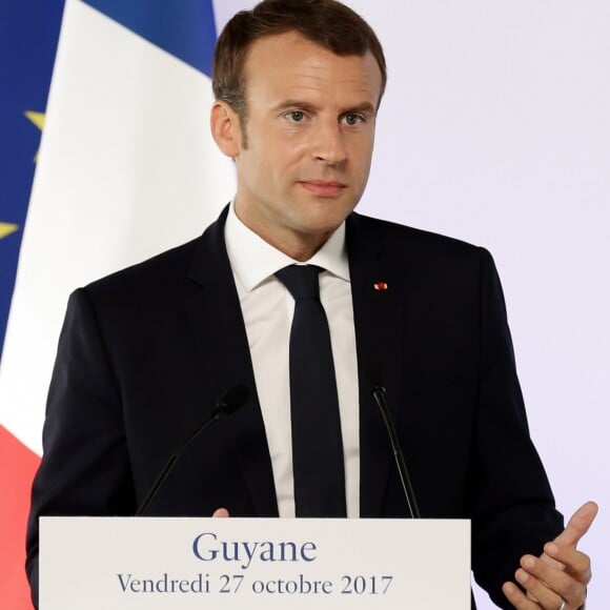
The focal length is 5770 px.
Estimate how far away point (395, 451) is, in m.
5.790
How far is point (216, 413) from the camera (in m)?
5.787
